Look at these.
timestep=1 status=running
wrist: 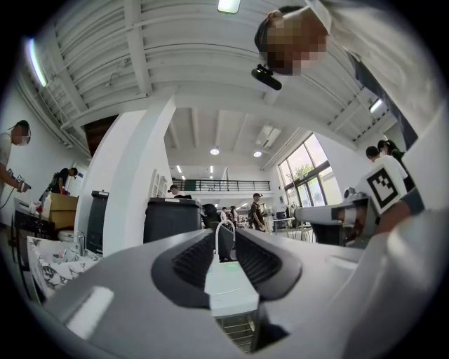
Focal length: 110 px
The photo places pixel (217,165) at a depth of 6.69 m.
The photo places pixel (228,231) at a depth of 1.00 m.
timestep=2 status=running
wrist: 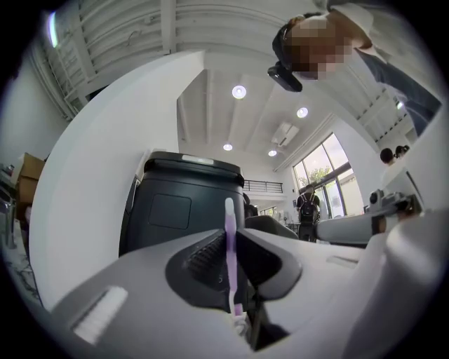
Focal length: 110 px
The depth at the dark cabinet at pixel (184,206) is 0.38 m.
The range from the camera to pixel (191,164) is 0.42 m.
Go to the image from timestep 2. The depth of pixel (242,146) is 6.61 m.
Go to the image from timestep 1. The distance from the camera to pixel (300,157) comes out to 5.22 m.
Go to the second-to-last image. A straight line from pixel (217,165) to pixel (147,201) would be 5.96 m long.
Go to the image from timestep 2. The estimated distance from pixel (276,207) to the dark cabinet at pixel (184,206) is 7.34 m.
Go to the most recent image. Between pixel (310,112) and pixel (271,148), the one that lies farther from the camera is pixel (271,148).
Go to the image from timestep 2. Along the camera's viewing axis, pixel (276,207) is 6.56 m out.
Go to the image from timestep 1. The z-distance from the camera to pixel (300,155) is 5.16 m.
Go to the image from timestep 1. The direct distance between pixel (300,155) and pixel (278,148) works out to 1.34 m.
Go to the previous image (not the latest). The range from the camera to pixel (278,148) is 5.92 m.
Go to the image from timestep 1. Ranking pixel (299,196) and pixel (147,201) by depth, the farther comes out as pixel (299,196).
